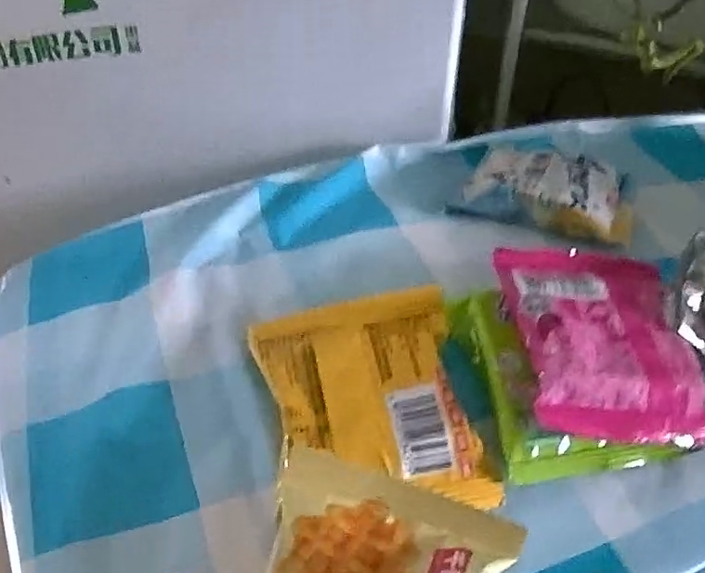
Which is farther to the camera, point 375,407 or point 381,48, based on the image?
point 381,48

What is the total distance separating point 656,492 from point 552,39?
1.571ft

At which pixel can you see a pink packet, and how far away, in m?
[607, 349], 0.211 m

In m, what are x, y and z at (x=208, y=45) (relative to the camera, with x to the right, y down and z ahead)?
(-0.071, -0.122, 0.326)

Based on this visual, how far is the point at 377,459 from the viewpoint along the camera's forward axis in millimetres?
196

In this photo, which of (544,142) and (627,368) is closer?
(627,368)

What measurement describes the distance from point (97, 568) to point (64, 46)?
0.879 ft

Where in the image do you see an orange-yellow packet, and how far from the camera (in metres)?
[357, 377], 0.216 metres

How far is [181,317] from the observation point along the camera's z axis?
0.863 feet

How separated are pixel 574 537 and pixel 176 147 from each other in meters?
0.289

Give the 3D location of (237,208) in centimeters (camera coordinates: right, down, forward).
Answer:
(-5.3, -3.7, 31.7)

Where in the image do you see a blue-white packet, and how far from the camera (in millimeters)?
(542, 187), 302 millimeters

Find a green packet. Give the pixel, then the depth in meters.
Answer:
(520, 431), 0.199 meters

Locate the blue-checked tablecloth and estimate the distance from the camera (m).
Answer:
(97,470), 0.212 m

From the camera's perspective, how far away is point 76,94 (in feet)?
1.153

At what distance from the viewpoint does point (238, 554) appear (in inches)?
7.41

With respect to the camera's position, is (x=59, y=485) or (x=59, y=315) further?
(x=59, y=315)

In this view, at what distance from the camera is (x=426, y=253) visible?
0.957 feet

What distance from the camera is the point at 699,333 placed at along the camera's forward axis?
0.752 ft

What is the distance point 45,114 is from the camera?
0.362 m

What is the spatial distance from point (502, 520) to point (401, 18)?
23.2cm

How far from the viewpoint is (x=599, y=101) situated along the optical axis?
0.766 m
